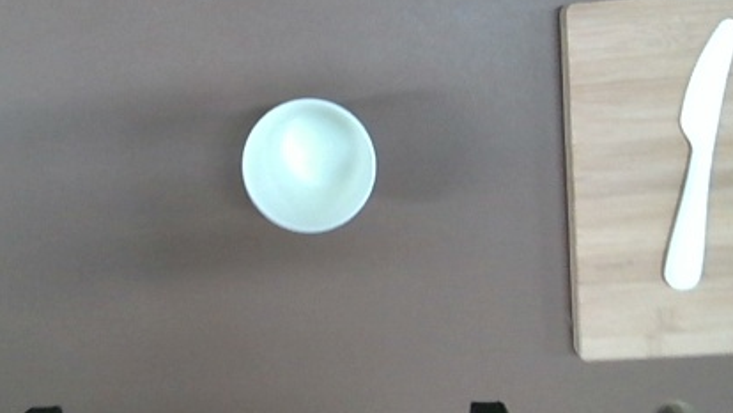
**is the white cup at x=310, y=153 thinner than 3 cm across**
Nope.

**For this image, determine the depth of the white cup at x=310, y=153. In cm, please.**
Its depth is about 45.2 cm.

